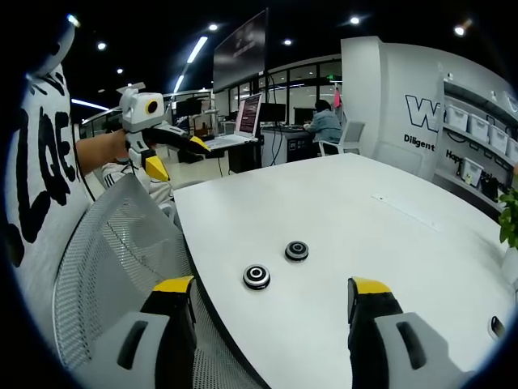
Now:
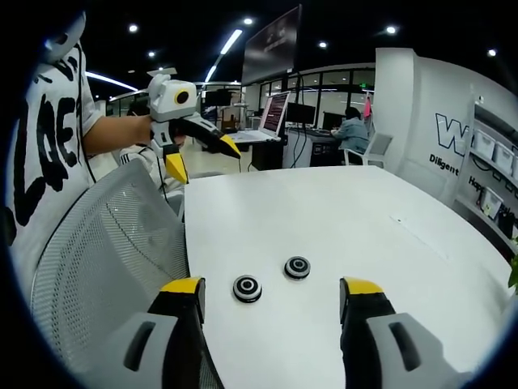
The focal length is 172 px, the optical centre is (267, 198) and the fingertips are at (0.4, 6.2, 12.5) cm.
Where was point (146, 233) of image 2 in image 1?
[151, 247]
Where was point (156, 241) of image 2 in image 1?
[161, 252]
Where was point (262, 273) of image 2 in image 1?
[267, 260]
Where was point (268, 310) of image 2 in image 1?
[278, 294]
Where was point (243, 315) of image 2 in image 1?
[256, 302]
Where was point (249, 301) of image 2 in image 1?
[260, 287]
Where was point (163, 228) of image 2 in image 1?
[165, 239]
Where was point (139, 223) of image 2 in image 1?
[143, 235]
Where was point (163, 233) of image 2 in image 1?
[166, 244]
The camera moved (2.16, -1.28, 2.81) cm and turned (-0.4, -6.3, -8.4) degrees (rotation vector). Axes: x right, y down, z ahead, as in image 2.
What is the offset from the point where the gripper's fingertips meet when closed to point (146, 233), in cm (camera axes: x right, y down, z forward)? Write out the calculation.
Match in image 1: (151, 247)
Lens distortion: large, but it mostly cancels out here
Corrected for the turn = (151, 247) rotated by (0.4, 6.3, 8.4) degrees = (172, 228)
Shift in x = 172 − 146 = 26 px
Pixels from centre = 172 − 267 = -95 px
Depth = (focal length × move right − pixels from centre × move ahead) ÷ shift = (172 × 2.16 − (-95) × 2.81) ÷ 26 = (371.52 − (-266.95)) ÷ 26 = 638.47 ÷ 26 = 24.6 cm
Right of the camera ≈ -21.3 cm
Down from the camera ≈ 6.2 cm
Offset = (right, down, depth) − fingertips = (-21.3, 6.2, 24.6) − (0.4, 6.2, 12.5) = (-21.7, 0.0, 12.1) cm
Is that point where the fingertips would close? no
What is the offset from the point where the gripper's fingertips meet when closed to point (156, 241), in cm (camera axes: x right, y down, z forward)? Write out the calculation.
Match in image 1: (161, 252)
Lens distortion: large, but it mostly cancels out here
Corrected for the turn = (161, 252) rotated by (0.4, 6.3, 8.4) degrees = (180, 234)
Shift in x = 180 − 156 = 24 px
Pixels from centre = 180 − 267 = -87 px
Depth = (focal length × move right − pixels from centre × move ahead) ÷ shift = (172 × 2.16 − (-87) × 2.81) ÷ 24 = (371.52 − (-244.47)) ÷ 24 = 615.99 ÷ 24 = 25.7 cm
Right of the camera ≈ -19.9 cm
Down from the camera ≈ 7.6 cm
Offset = (right, down, depth) − fingertips = (-19.9, 7.6, 25.7) − (0.4, 6.2, 12.5) = (-20.3, 1.4, 13.2) cm
Is that point where the fingertips would close? no
